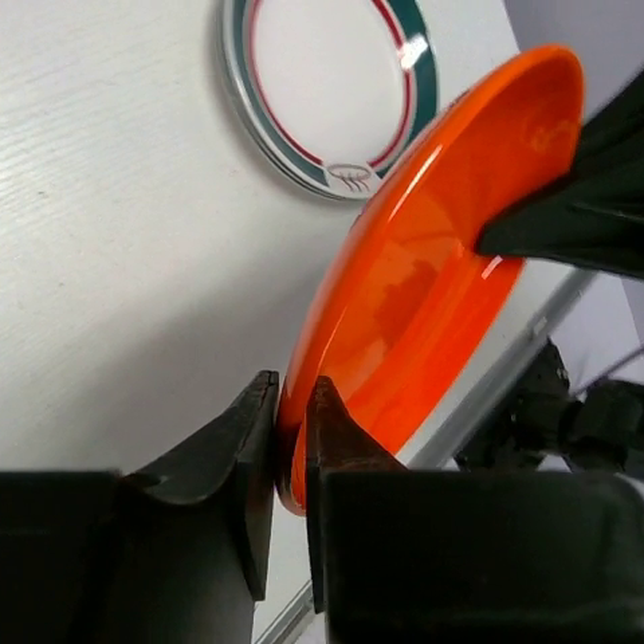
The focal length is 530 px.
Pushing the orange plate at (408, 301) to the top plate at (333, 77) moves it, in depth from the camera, farther
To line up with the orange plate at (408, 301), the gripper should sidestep right.
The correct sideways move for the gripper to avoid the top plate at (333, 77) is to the left.
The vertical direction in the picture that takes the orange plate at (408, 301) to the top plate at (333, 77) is up.
